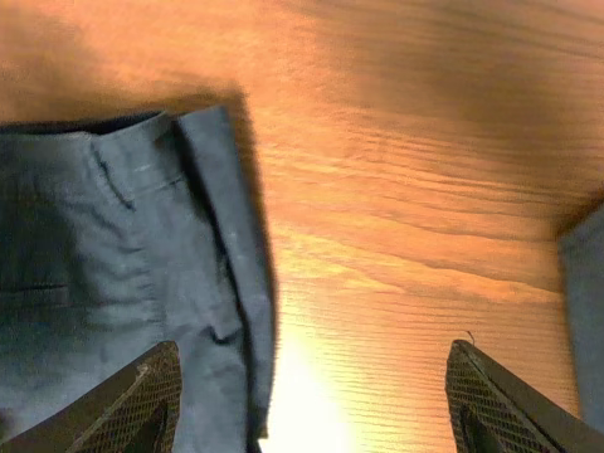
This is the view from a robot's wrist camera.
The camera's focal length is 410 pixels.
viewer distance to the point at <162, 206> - 27.0 cm
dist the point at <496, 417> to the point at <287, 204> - 23.5 cm
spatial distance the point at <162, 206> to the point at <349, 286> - 14.1 cm
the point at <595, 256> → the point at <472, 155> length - 11.6 cm
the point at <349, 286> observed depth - 29.9 cm
